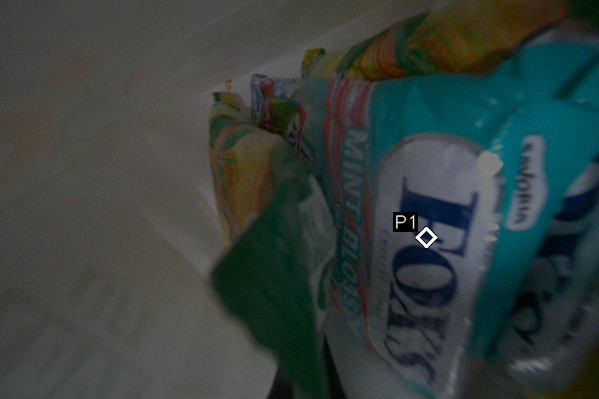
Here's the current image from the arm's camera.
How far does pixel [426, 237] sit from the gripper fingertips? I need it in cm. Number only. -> 5.9
